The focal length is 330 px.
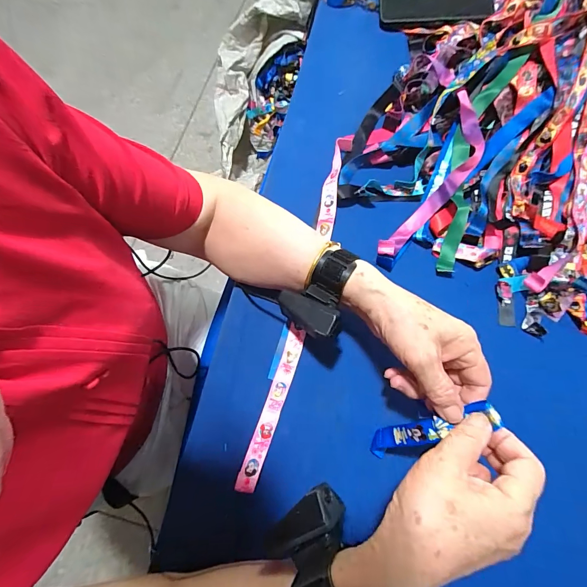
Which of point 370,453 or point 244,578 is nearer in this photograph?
point 244,578

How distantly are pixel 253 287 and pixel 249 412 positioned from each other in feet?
0.471

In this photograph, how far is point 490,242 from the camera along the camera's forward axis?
0.413m

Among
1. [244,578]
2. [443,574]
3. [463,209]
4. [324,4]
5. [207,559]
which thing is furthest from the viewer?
[324,4]

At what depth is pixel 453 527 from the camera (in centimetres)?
21.1

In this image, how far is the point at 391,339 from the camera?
0.293 meters

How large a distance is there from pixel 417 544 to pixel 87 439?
25.3 centimetres

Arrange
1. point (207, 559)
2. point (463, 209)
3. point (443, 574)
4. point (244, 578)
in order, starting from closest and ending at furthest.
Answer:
point (443, 574) → point (244, 578) → point (207, 559) → point (463, 209)

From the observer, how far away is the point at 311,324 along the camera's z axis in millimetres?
324

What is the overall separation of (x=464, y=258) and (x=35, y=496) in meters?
0.468

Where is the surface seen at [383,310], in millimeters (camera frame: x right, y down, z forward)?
(82, 16, 301)

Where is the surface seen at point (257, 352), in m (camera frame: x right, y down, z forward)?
(-0.043, 0.070, 0.397)

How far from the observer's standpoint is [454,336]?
0.934 ft

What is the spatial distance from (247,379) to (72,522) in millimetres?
194

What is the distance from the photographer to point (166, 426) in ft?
1.559

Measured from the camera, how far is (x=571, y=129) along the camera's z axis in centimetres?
41.6

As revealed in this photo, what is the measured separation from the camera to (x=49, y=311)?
233mm

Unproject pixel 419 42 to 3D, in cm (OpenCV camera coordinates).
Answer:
(18.7, -37.2, 49.1)

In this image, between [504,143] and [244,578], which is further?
[504,143]

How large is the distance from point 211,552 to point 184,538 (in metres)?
0.030

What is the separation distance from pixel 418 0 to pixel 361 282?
18.90 inches

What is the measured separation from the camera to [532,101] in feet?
1.349

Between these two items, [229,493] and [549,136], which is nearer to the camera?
[229,493]
